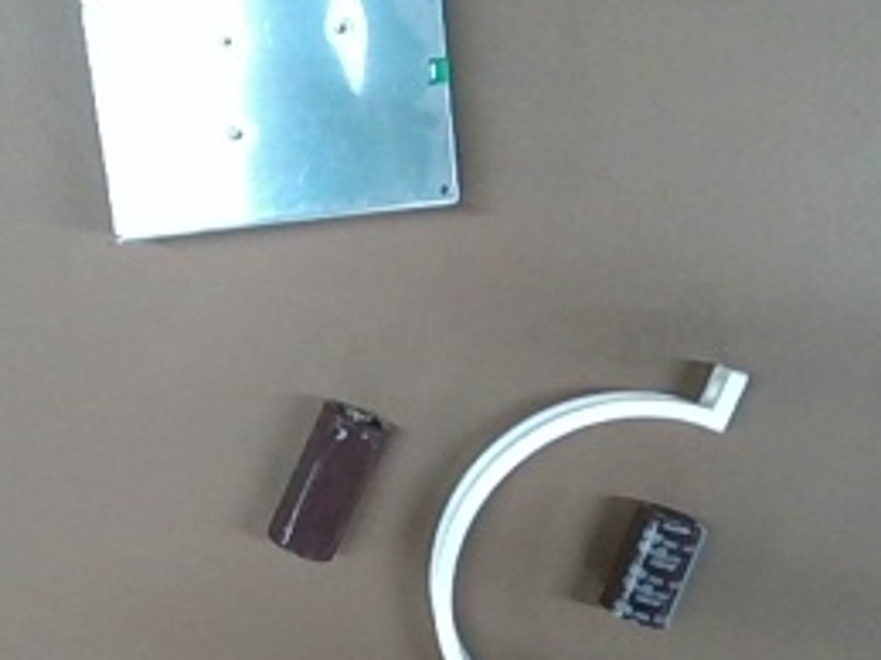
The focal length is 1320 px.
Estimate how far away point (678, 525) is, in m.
0.54
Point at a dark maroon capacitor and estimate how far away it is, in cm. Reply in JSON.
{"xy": [345, 443], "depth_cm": 53.2}
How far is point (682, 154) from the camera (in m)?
0.53
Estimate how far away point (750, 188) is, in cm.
53.2
